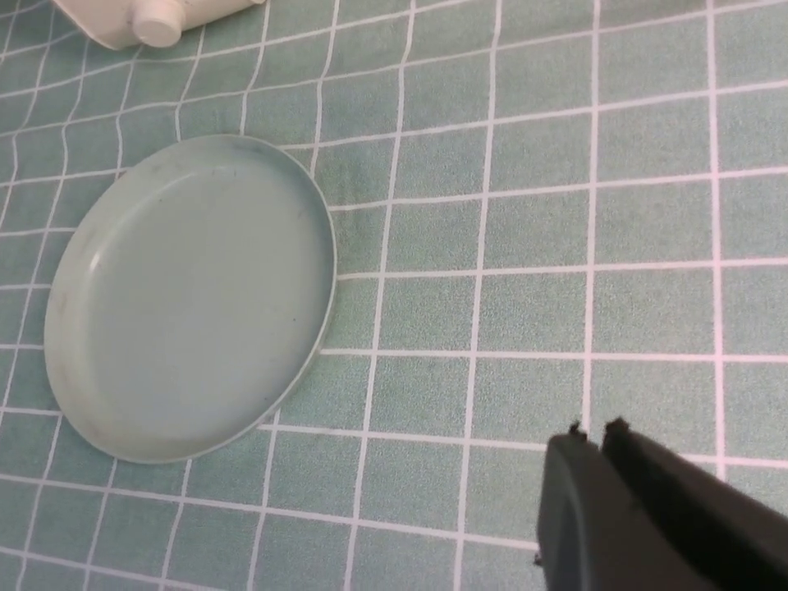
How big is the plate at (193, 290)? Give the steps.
Real size: about 19.0 cm
Edge pixels: (113, 455), (269, 144)
Size in the image = sqrt((269 - 113)^2 + (455 - 144)^2) = 348 px
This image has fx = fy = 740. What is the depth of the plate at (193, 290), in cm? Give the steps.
Distance = focal length * real size / size in the image = 740 * 19.0 / 348 = 40.4 cm
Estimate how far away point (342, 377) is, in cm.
36.7
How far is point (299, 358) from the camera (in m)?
0.374
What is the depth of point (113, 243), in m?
0.462
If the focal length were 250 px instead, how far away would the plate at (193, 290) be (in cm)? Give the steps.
Distance = focal length * real size / size in the image = 250 * 19.0 / 348 = 13.6 cm
